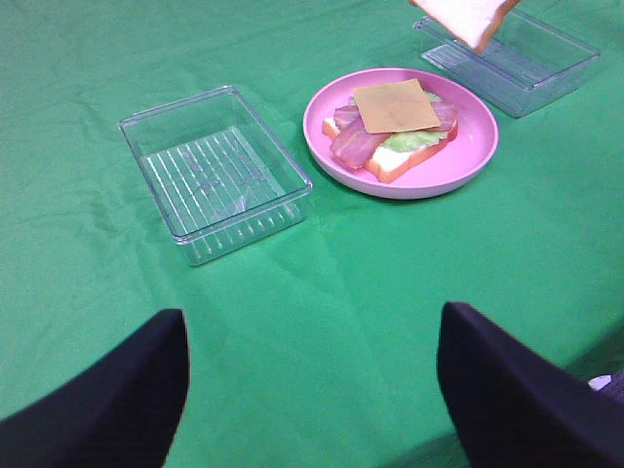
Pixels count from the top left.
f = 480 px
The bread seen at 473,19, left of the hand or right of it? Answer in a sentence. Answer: To center on the bread seen at 473,19, the arm must translate right.
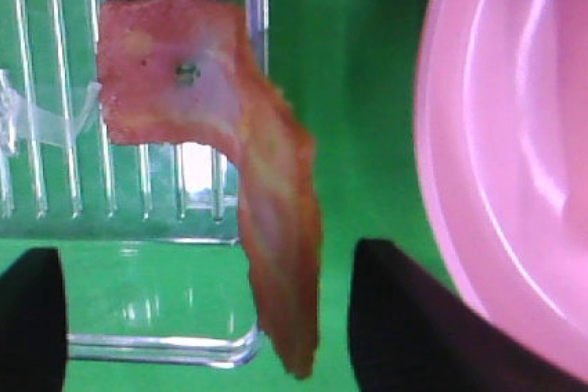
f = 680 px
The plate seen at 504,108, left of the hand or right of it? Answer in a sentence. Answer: To center on the plate seen at 504,108, the arm must translate right.
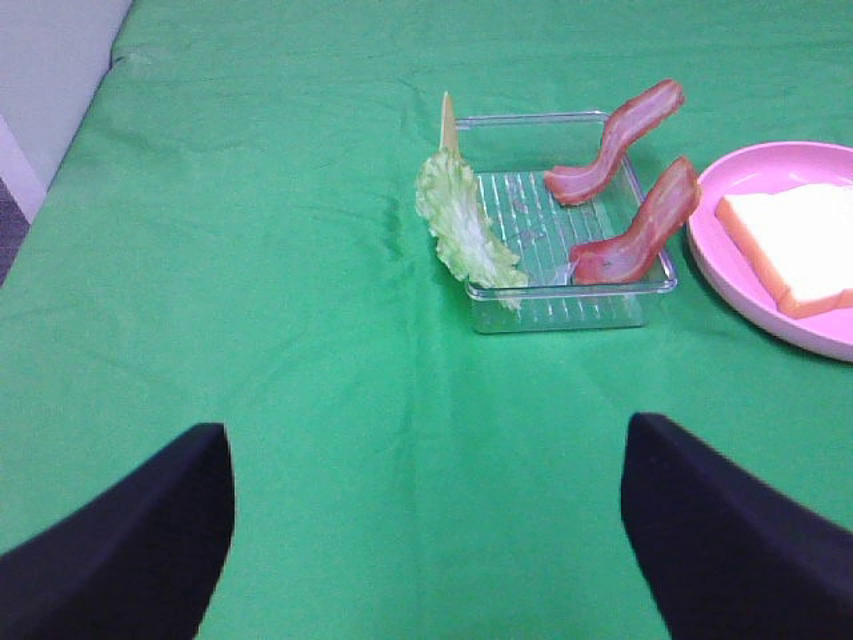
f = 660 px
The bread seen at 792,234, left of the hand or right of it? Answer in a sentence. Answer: To center on the bread seen at 792,234, the arm must translate right.
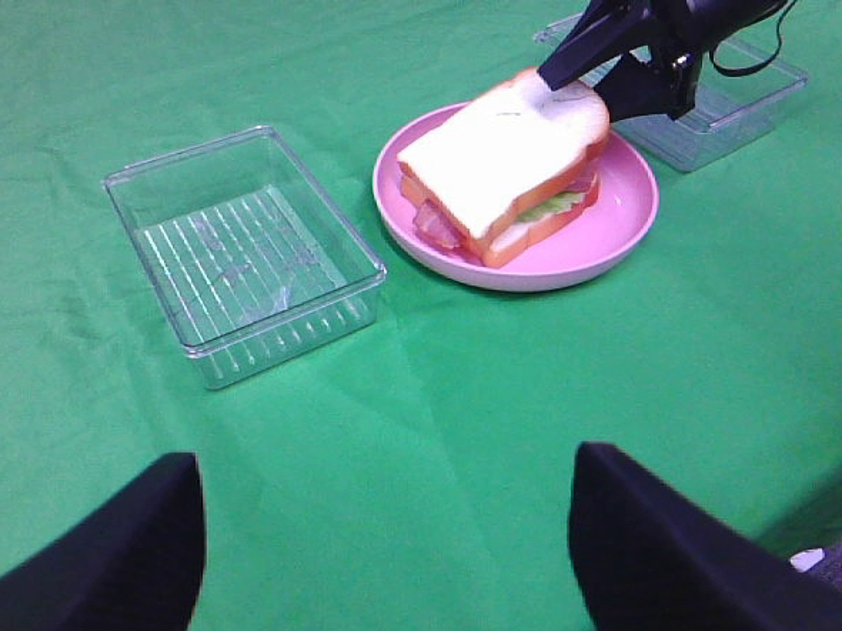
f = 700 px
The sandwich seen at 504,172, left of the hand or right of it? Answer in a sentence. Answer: To center on the sandwich seen at 504,172, the arm must translate right.
